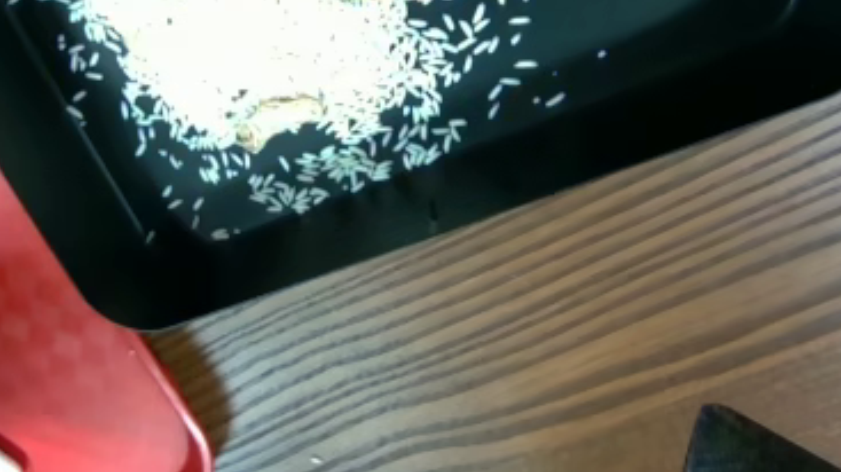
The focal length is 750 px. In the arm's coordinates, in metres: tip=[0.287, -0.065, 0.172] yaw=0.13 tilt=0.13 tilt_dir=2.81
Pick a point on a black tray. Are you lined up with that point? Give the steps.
Black tray: pixel (697, 33)
Where the gripper would land: (389, 80)
Offset right in the picture ≈ 0.100 m
Offset up in the picture ≈ 0.019 m
Picture right, in the arm's axes = (cos(yaw), sin(yaw)) = (cos(0.13), sin(0.13)) = (0.992, 0.130)
Picture up, in the arm's axes = (-sin(yaw), cos(yaw)) = (-0.130, 0.992)
Move = offset right · picture right + offset up · picture up = 0.100 · (0.992, 0.130) + 0.019 · (-0.130, 0.992) = (0.097, 0.032) m
New position = tip + move = (0.287, -0.065) + (0.097, 0.032) = (0.384, -0.033) m
Length of the move = √(0.097² + 0.032²) = 0.102 m
Lined up (within 0.02 m)? 0.102 ≥ 0.02, so no
